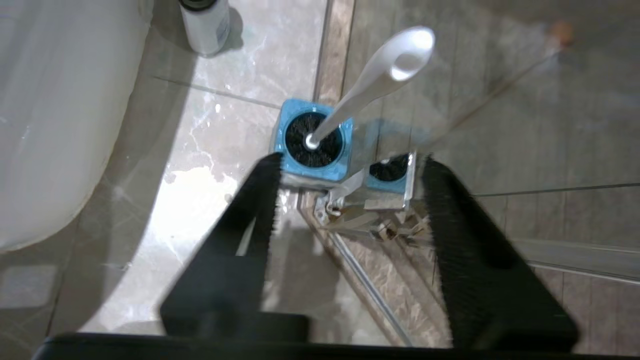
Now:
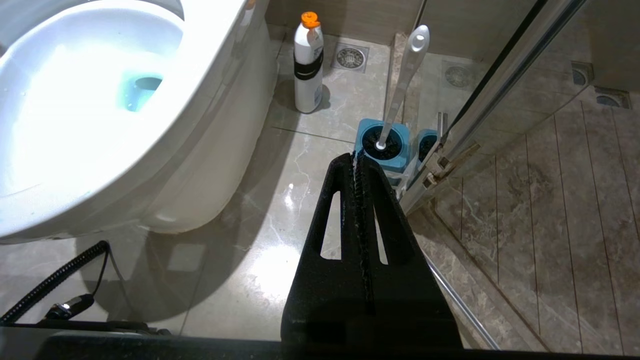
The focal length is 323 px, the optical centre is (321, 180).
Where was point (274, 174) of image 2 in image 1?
[159, 154]
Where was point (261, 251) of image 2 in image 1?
[147, 269]
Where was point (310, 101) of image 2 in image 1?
[211, 41]
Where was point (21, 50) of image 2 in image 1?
out of view
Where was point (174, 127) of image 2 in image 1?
out of view
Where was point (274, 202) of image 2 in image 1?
[161, 196]
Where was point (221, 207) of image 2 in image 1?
[76, 210]
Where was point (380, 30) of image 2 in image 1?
out of view
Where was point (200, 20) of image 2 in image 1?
out of view
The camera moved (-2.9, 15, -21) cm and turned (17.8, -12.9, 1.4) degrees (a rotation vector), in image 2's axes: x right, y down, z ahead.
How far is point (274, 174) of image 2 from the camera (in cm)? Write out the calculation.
Same point in image 1: (159, 154)
Lens distortion: small
Without the rotation = (159, 154) rotated by (-17.8, 12.9, -1.4) degrees = (240, 257)
Parallax in y = 257 − 174 = 83 px
Pixels from centre = 257 − 180 = 77 px
Depth = (focal length × move down − pixels from centre × move ahead) / parallax = (323 × 15 − 77 × (-21)) / 83 = (4845 − (-1617)) / 83 = 6462 / 83 = 77.9 cm
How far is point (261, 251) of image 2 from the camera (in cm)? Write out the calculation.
Same point in image 1: (147, 269)
Lens distortion: small
Without the rotation = (147, 269) rotated by (-17.8, 12.9, -1.4) degrees = (218, 380)
Parallax in y = 380 − 251 = 129 px
Pixels from centre = 380 − 180 = 200 px
Depth = (focal length × move down − pixels from centre × move ahead) / parallax = (323 × 15 − 200 × (-21)) / 129 = (4845 − (-4200)) / 129 = 9045 / 129 = 70.1 cm
